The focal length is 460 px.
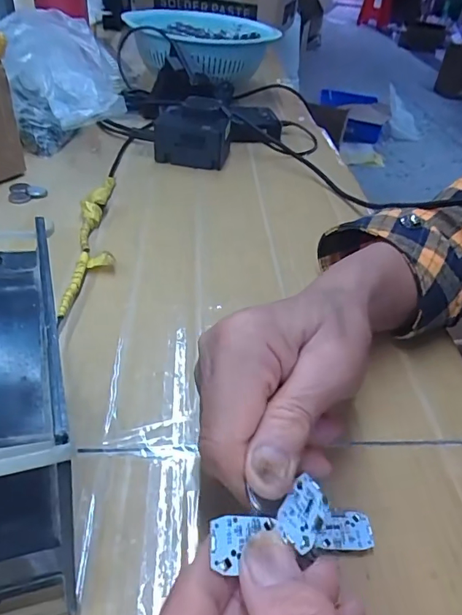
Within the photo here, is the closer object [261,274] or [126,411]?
[126,411]

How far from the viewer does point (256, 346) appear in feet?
0.618

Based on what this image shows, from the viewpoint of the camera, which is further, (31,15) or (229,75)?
(229,75)

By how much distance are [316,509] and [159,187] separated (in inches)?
15.25

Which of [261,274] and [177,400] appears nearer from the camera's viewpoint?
[177,400]

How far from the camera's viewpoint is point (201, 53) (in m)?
0.631

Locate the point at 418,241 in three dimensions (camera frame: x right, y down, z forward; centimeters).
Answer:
(12.4, -4.4, 30.6)

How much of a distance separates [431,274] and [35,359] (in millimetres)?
243

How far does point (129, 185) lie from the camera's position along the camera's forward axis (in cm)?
47.6

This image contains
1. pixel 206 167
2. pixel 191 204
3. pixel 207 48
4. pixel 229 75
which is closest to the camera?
pixel 191 204

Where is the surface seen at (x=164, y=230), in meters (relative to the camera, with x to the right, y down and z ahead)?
(-0.061, -0.071, 0.426)

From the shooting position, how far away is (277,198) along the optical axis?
487mm

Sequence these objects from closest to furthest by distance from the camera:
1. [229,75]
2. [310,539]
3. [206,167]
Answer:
[310,539]
[206,167]
[229,75]

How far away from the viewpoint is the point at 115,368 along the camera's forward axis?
0.942 ft

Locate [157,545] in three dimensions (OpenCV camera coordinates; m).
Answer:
(-0.033, 0.109, 0.209)

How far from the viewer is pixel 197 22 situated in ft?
2.462

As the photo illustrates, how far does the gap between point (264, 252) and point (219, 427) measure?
0.766ft

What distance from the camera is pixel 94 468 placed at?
9.30 inches

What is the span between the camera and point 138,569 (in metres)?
0.201

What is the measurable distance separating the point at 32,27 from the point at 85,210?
0.226 meters

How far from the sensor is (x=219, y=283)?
36.1 cm

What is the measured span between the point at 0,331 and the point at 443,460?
9.27 inches

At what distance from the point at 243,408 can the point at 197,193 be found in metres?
0.353
